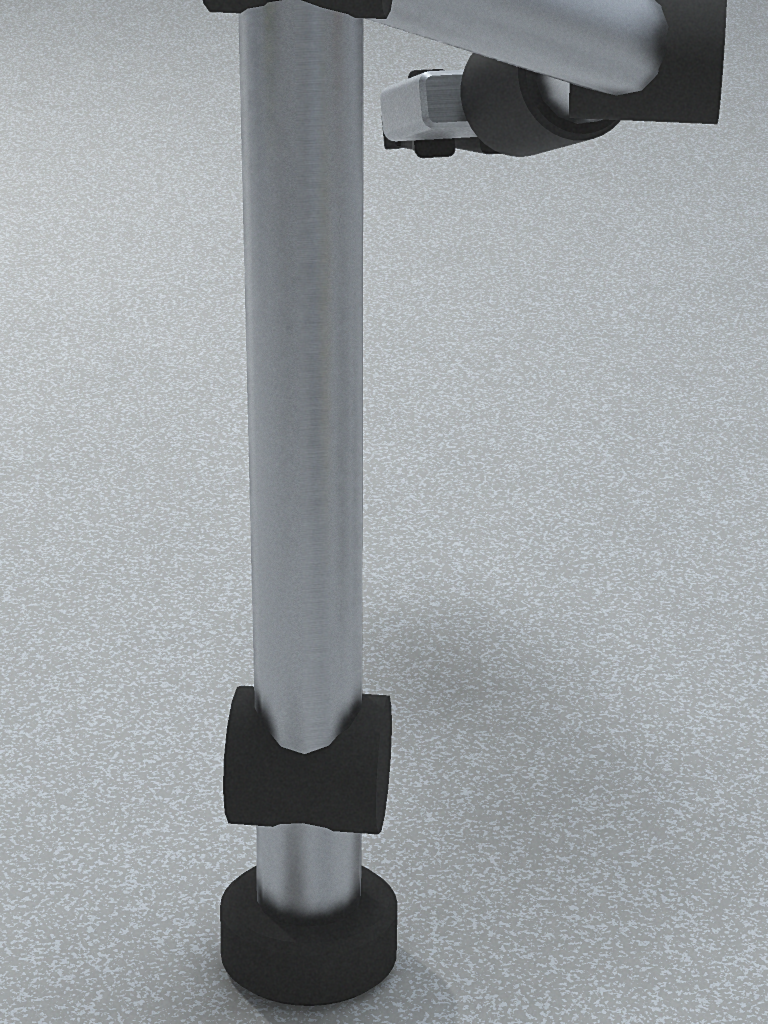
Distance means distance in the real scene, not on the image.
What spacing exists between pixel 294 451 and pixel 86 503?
668 mm

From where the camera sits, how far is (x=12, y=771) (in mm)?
1323

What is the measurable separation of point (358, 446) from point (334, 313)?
0.225 feet

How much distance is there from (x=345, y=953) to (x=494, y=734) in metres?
0.278

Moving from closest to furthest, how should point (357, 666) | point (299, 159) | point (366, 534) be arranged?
point (299, 159)
point (357, 666)
point (366, 534)

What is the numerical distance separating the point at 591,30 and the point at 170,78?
1791 mm

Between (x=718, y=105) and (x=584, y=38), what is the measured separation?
3.63 inches

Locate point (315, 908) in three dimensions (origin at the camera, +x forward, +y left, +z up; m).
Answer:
(1.123, 0.032, -0.185)

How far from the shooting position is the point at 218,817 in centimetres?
128.2

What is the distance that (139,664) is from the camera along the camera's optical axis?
144.2cm

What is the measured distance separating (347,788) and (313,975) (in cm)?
9.7

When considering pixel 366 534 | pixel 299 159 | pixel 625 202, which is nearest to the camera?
pixel 299 159

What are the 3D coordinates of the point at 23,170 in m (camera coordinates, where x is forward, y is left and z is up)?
(2.426, 0.364, 0.345)

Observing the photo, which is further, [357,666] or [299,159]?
[357,666]

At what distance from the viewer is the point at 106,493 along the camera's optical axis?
5.505 ft

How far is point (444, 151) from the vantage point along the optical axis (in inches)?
52.17

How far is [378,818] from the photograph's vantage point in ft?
3.618

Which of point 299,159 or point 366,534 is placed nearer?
point 299,159

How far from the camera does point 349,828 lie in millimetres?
1103

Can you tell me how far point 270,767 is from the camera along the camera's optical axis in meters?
1.088

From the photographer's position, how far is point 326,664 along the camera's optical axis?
1.066 meters

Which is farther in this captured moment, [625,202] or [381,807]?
[625,202]

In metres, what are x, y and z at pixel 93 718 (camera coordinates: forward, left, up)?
(1.380, 0.167, -0.119)
